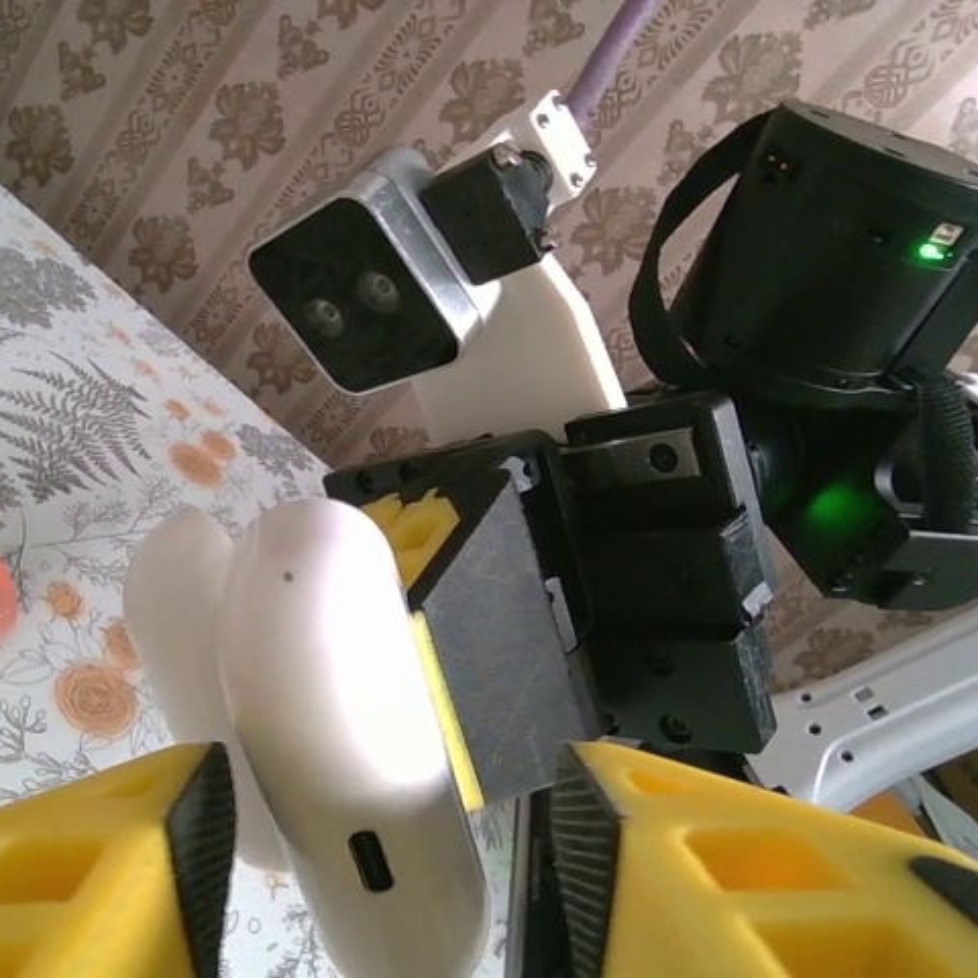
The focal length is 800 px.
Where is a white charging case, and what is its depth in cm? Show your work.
Pixel: (324, 683)
Edges: (255, 774), (437, 722)
Size in pixels = sqrt((437 - 255)^2 + (774 - 722)^2) = 189 px
Real size: about 2.1 cm
Distance = focal length * real size / size in pixels = 800 * 2.1 / 189 = 8.9 cm
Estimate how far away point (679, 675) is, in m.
0.15
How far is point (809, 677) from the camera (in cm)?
73.5
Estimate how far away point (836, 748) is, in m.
0.39
